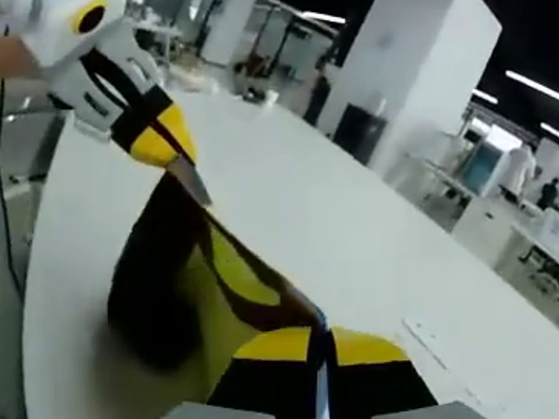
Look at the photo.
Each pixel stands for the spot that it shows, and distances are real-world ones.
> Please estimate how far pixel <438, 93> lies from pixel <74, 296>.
My estimate is 126.8in.
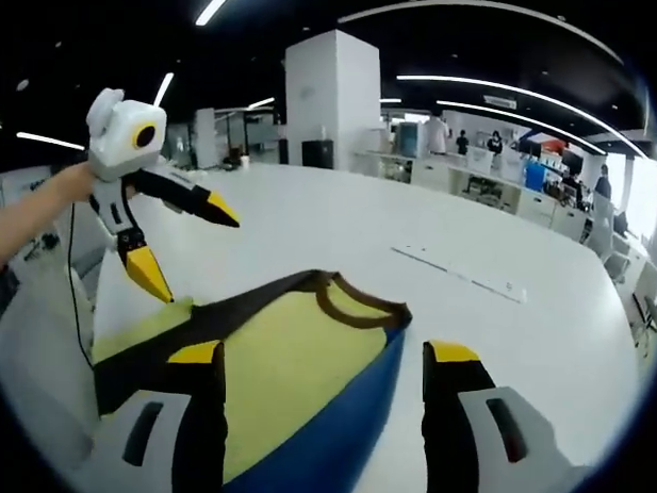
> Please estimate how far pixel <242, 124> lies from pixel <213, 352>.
My estimate is 301.8in.
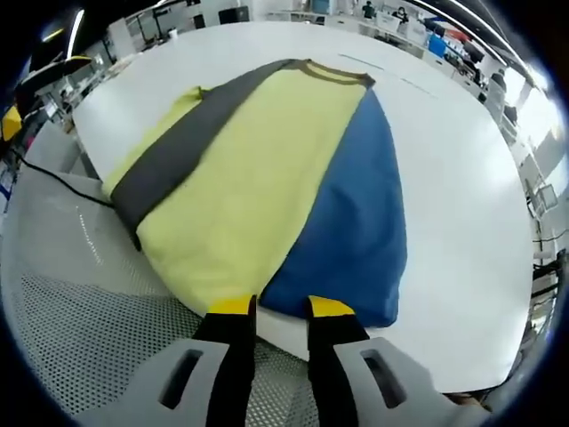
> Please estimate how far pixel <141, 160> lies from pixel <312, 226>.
My estimate is 9.0in.
